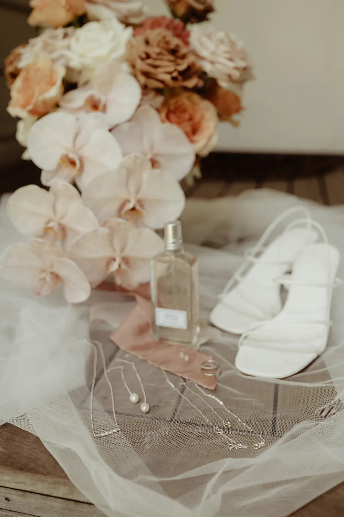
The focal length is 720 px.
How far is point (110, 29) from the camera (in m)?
0.91
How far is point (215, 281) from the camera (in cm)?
100.6
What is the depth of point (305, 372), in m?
0.78
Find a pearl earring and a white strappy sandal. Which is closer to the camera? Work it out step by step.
Pearl earring: pixel (132, 395), depth ~ 74.8 cm
White strappy sandal: pixel (295, 318), depth ~ 85.5 cm
Compare the depths: 74.8 < 85.5
Closer: pearl earring
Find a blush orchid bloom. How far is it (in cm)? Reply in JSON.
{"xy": [135, 194], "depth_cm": 85.1}
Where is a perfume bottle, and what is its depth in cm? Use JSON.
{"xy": [174, 291], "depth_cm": 82.0}
